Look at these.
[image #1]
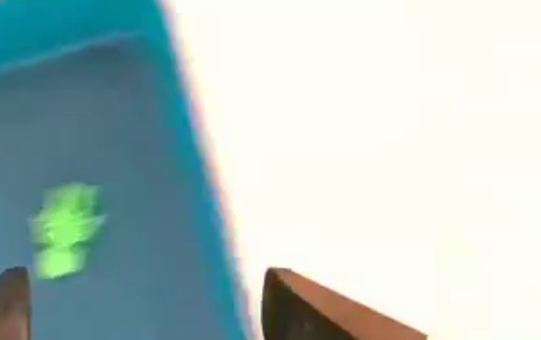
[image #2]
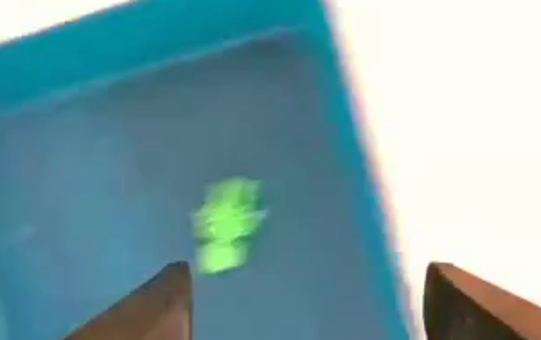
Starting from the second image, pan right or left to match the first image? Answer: Right.
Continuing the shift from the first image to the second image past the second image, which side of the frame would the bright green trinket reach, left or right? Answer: Right.
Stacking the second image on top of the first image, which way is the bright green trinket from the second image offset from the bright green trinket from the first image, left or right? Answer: Right.
